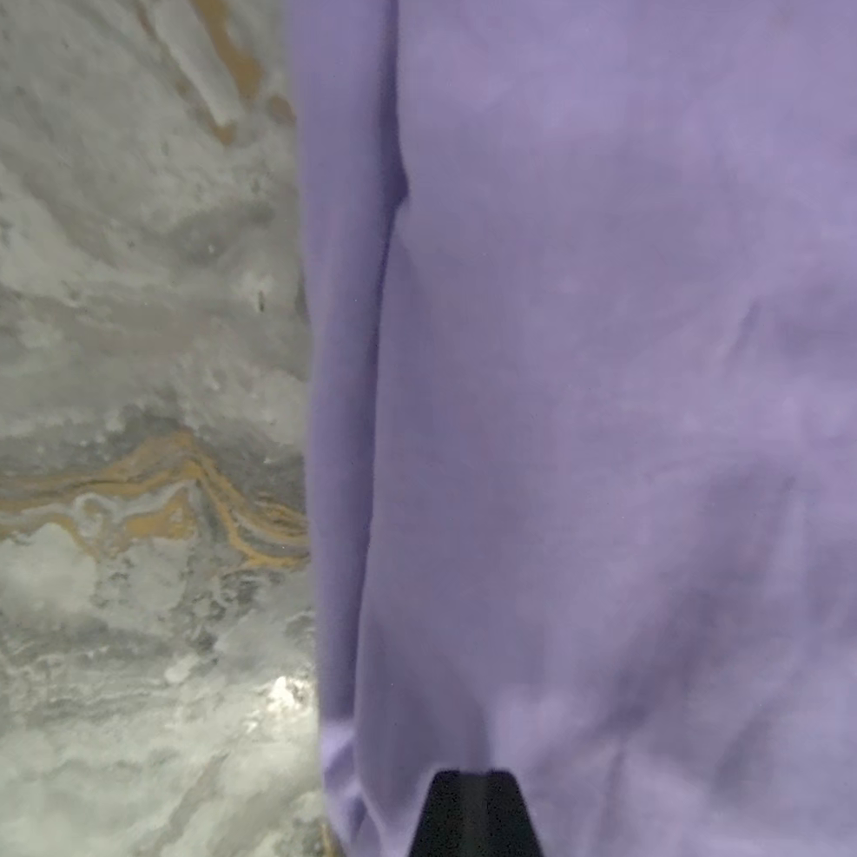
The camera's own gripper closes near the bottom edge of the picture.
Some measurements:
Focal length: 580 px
Before grasping the lavender cloth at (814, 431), does the gripper need to go left? Answer yes or no. -> no
Quick one: depth of the lavender cloth in millimetres? -> around 90 mm
wrist camera vertical offset from the gripper's centerline to the lavender cloth
(Unit: millimetres) -> 53 mm up
